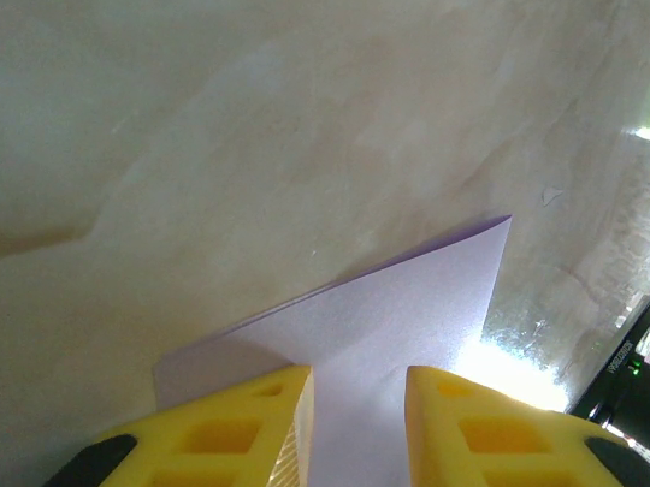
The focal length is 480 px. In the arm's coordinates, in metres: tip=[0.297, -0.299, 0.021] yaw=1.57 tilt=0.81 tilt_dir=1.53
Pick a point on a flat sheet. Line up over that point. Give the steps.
Flat sheet: at (386, 308)
Going straight down, the gripper lands at: (330, 366)
Offset right in the picture ≈ 0.017 m
Offset up in the picture ≈ 0.006 m
Picture right, in the arm's axes = (cos(yaw), sin(yaw)) = (cos(1.57), sin(1.57)) = (0.001, 1.000)
Picture up, in the arm's axes = (-sin(yaw), cos(yaw)) = (-1.000, 0.001)
Move = offset right × picture right + offset up × picture up = 0.017 × (0.001, 1.000) + 0.006 × (-1.000, 0.001) = (-0.006, 0.017) m
New position = tip + move = (0.297, -0.299) + (-0.006, 0.017) = (0.291, -0.282) m
Length of the move = √((-0.006)² + 0.017²) = 0.018 m
Lined up before the move (within 0.02 m)? 0.018 < 0.02, so yes
